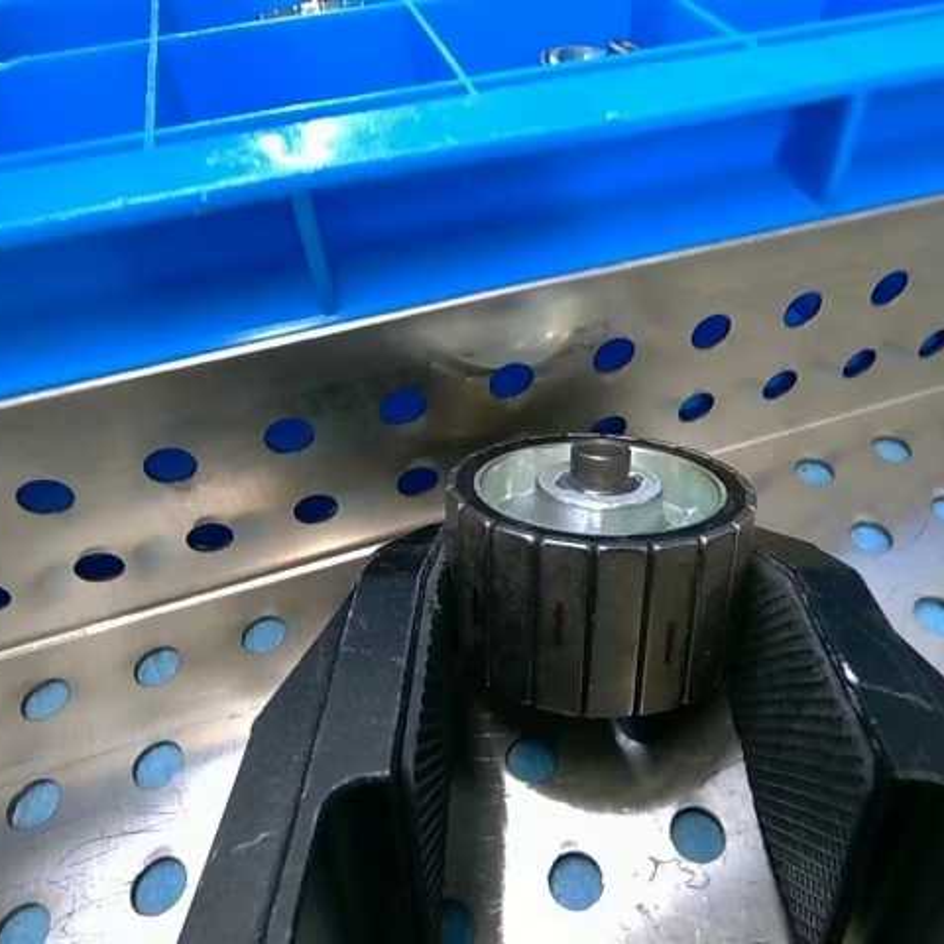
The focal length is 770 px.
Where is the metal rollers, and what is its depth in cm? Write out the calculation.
Pixel: (598, 573)
Edge pixels: (453, 566), (734, 588)
Span in the image = √((734 − 453)² + (588 − 566)²) = 282 px
Actual span ≈ 3.0 cm
Depth = focal length × actual span ÷ span in the image = 770 × 3.0 ÷ 282 = 8.2 cm
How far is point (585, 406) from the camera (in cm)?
11.1
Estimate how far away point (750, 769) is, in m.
0.091
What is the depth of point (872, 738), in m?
0.060
